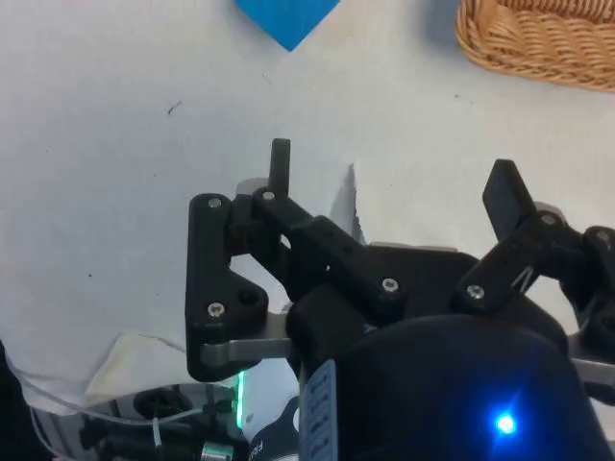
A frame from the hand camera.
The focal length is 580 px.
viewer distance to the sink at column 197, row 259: not in this picture
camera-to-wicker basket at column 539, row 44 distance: 39.8 cm
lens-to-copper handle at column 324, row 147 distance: copper handle not visible
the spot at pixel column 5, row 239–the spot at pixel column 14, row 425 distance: 32.0 cm
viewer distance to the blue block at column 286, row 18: 37.6 cm
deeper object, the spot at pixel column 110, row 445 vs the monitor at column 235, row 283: not in view
